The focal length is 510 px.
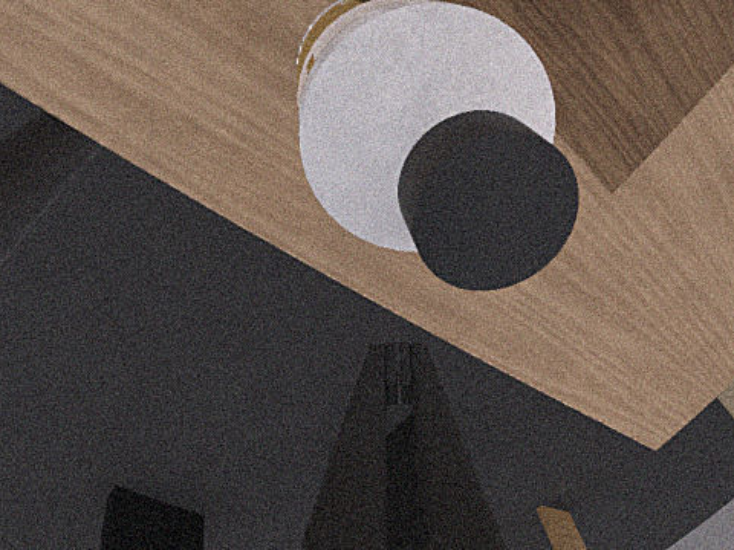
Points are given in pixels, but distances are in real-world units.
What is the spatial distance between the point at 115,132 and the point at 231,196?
0.201ft

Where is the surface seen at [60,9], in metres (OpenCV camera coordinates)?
(-0.130, -0.108, 0.164)

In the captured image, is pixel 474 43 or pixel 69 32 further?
pixel 69 32

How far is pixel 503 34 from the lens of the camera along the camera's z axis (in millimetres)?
102

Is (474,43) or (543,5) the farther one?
(543,5)

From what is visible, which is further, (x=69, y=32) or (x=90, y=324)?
(x=90, y=324)

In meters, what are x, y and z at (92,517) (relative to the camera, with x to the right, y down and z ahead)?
(-1.264, 1.081, 1.892)

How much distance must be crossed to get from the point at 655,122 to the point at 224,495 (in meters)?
2.058

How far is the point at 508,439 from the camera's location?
193.5 centimetres

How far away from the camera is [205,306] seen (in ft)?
4.518

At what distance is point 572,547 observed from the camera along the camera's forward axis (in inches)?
85.76

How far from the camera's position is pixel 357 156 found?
3.97 inches

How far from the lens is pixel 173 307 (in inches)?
53.70

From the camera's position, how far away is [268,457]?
1775mm

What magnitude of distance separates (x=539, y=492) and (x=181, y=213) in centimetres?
207.7

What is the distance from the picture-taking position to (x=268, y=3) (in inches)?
7.08

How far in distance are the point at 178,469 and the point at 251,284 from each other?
91.5 centimetres

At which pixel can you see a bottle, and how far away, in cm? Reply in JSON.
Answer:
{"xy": [465, 167], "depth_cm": 7.6}
